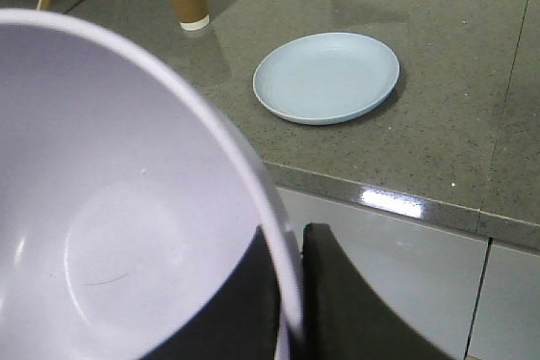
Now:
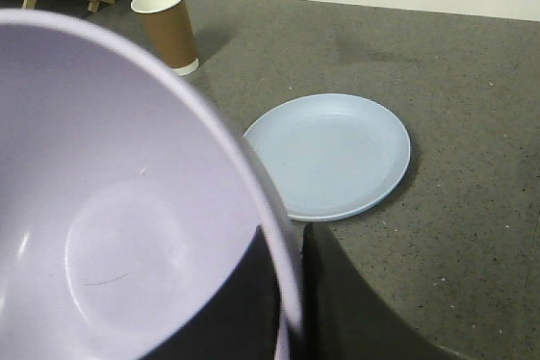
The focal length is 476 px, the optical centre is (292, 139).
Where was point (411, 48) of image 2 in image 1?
out of view
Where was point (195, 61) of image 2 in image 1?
[206, 17]
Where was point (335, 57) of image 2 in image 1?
[330, 9]
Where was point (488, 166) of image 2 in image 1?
[462, 80]
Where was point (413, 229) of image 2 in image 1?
[403, 126]
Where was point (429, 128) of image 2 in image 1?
[414, 56]
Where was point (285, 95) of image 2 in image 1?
[289, 40]
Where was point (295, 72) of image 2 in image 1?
[297, 22]
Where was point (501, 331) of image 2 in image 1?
[473, 185]
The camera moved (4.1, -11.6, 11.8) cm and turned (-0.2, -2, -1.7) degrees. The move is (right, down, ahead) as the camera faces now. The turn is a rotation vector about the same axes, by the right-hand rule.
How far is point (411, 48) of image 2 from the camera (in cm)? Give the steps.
Match in image 1: out of view, so can't triangulate
Depth ≈ 79.6 cm
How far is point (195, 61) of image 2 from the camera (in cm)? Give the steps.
Match in image 1: (206, 17)
Lens distortion: small
With the camera's turn undone = (206, 17) rotated by (0.2, 2, 1.7) degrees = (227, 14)
Shift in y = 14 - 61 = -47 px
Pixels from centre = 14 - 139 = -125 px
Depth = (focal length × move down - pixels from centre × move ahead) / shift = (476 × (-11.6) - (-125) × 11.8) / (-47) = (-5521.6 - (-1475)) / (-47) = -4046.6 / (-47) = 86.1 cm
